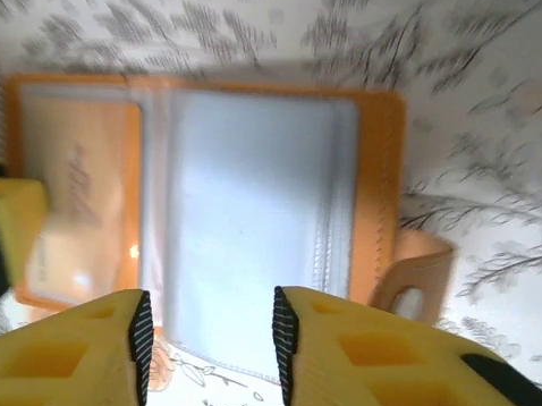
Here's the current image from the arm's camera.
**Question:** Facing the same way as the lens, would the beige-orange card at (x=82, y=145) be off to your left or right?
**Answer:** Left

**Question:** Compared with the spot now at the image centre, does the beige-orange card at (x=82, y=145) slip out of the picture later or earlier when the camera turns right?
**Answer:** Earlier

